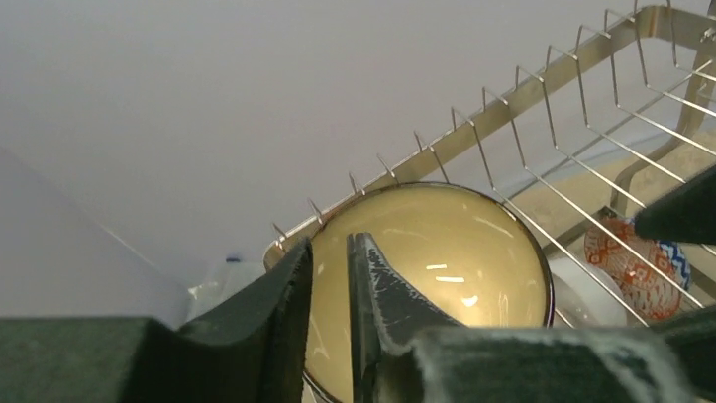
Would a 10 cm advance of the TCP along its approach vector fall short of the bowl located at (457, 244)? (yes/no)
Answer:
No
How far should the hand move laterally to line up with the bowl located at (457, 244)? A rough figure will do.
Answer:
Right 6 cm
